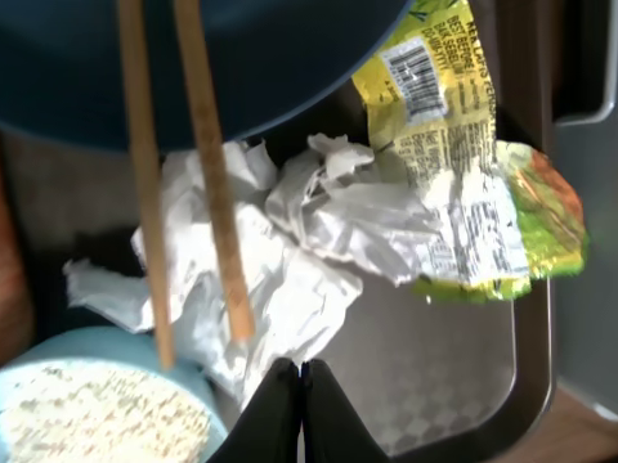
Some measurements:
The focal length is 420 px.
Measured from the camera, the point at x=58, y=202 is 7 inches away.
The depth of the crumpled white tissue at x=305, y=278 is 6 inches.
Between the point at x=195, y=113 and the brown flat tray at x=434, y=373, the nearer to the camera turns out to be the point at x=195, y=113.
